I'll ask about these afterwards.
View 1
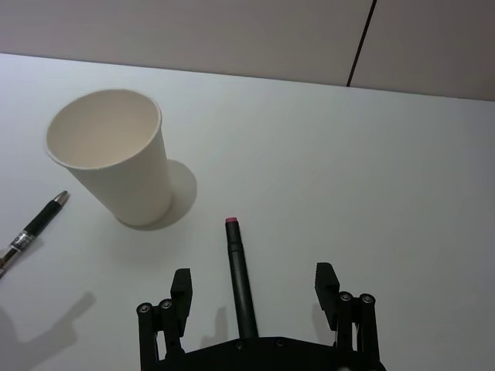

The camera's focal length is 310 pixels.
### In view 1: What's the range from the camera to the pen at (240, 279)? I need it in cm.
It's 26.7 cm away.

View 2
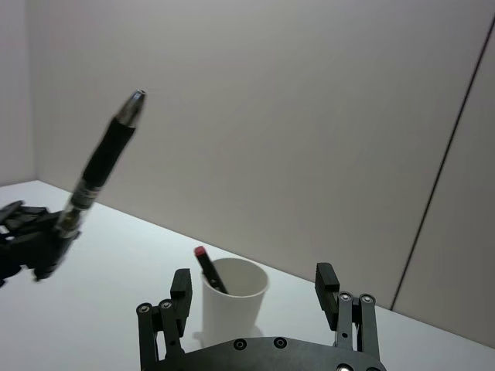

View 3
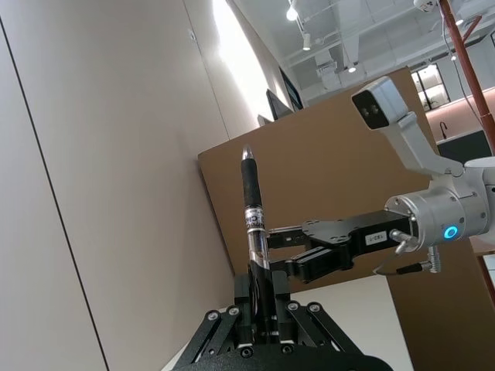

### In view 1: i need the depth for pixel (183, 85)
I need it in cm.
Looks like 44.0 cm.

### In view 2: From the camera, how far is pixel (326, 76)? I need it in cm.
It's roughly 50.7 cm from the lens.

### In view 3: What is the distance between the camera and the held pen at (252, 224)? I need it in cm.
Somewhere near 17.4 cm.

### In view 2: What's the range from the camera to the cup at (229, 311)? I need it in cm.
I'd estimate 35.7 cm.

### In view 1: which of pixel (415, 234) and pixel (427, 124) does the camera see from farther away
Pixel (427, 124) is further away.

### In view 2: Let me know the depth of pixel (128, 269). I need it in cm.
About 55.0 cm.

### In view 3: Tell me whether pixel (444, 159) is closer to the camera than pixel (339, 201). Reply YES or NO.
YES

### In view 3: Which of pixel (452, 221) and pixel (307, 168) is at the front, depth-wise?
Pixel (452, 221) is nearer.

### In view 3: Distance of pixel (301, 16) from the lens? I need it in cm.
The camera is 360.0 cm from pixel (301, 16).

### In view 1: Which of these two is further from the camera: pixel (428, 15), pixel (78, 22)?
pixel (78, 22)

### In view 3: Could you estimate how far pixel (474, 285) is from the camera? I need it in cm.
It's roughly 78.5 cm from the lens.

